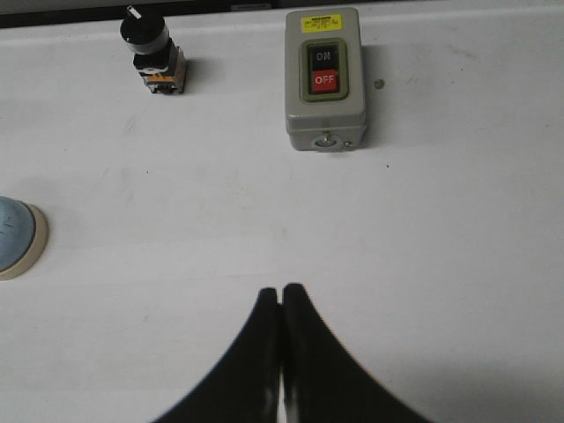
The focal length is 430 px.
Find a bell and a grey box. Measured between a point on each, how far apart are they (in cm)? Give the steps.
Bell: pixel (20, 238), depth ≈ 32.0 cm
Grey box: pixel (323, 78), depth ≈ 31.1 cm
Offset in the image plane ≈ 24.9 cm
Depth offset = 32.0 − 31.1 = 0.9 cm
Total distance = √(offset in the image plane² + depth offset²) = √(24.9² + 0.9²) = 24.9 cm
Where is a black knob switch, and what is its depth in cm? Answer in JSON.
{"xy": [154, 52], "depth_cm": 33.7}
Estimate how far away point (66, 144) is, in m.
0.374
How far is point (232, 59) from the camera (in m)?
0.393
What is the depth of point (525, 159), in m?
0.328
